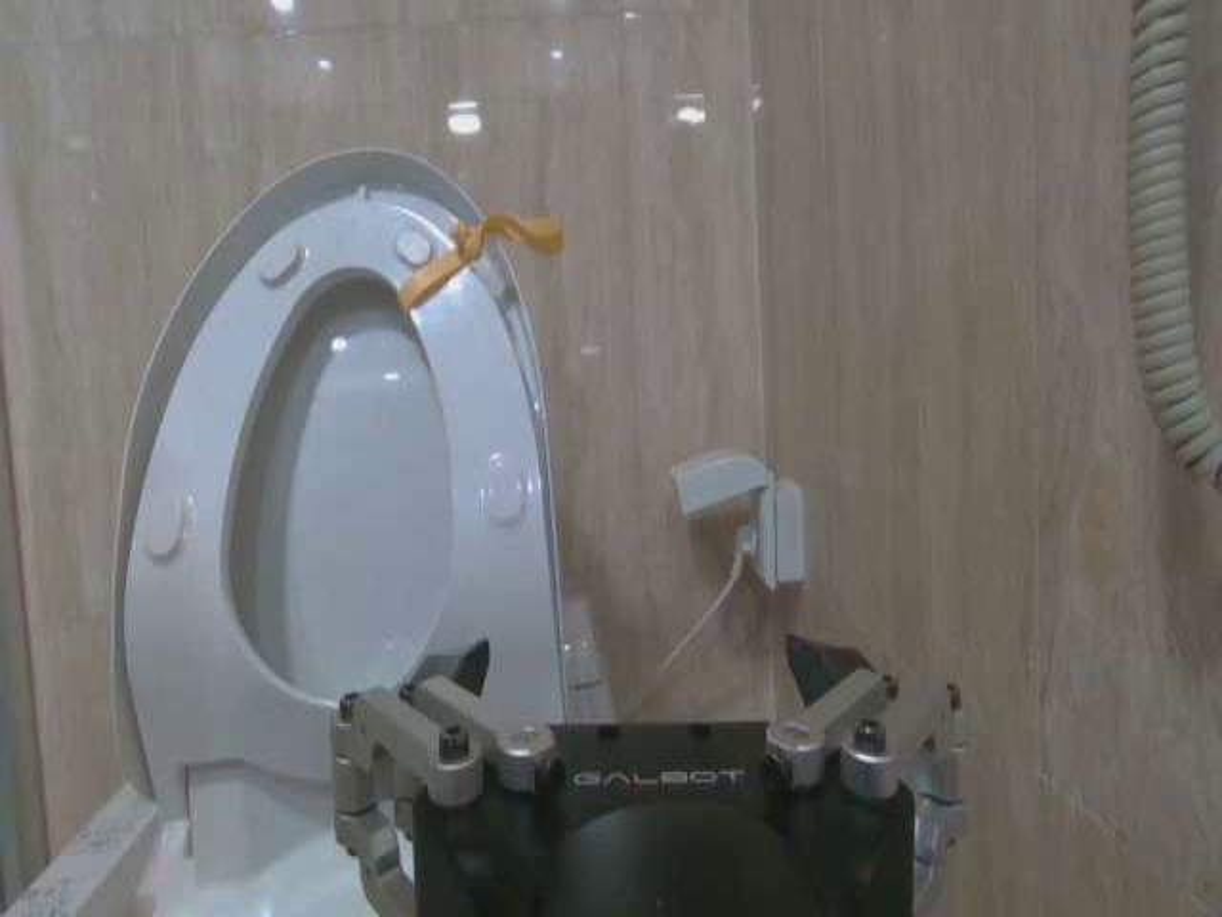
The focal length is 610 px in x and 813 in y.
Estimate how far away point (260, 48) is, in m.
0.836
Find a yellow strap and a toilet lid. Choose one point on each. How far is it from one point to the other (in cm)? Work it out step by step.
Yellow strap: at (541, 234), depth ~ 58.9 cm
Toilet lid: at (337, 505), depth ~ 59.2 cm
Difference in the image plane ~ 27.9 cm
Depth difference = 59.2 - 58.9 = 0.3 cm
Straight-line distance = sqrt(difference in the image plane**2 + depth difference**2) = sqrt(27.9**2 + 0.3**2) = 27.9 cm
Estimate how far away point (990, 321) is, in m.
0.403
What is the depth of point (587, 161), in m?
0.854
